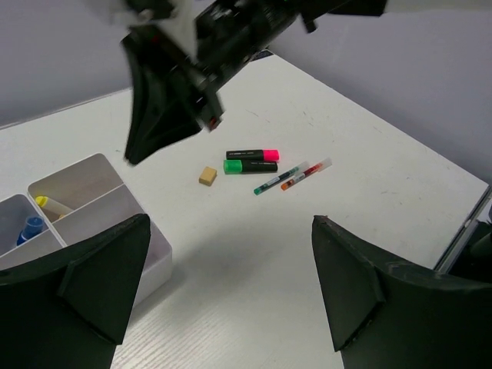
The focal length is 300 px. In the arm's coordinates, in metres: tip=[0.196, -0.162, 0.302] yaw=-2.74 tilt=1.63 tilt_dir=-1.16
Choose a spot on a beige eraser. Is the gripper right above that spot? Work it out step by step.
Beige eraser: at (209, 173)
Going straight down, the gripper lands at: (198, 362)
Offset right in the picture ~ -0.011 m (measured in the arm's xy plane; from this camera angle, the point appears right of the landing spot)
Offset up in the picture ~ 0.304 m
Picture right, in the arm's axes = (cos(yaw), sin(yaw)) = (cos(-2.74), sin(-2.74)) = (-0.920, -0.391)
Picture up, in the arm's axes = (-sin(yaw), cos(yaw)) = (0.391, -0.920)
Move = offset right * picture right + offset up * picture up = -0.011 * (-0.920, -0.391) + 0.304 * (0.391, -0.920) = (0.129, -0.275) m
New position = tip + move = (0.196, -0.162) + (0.129, -0.275) = (0.325, -0.437) m
Length of the move = sqrt(0.129**2 + (-0.275)**2) = 0.304 m
Lined up (within 0.02 m)? 0.304 >= 0.02, so no
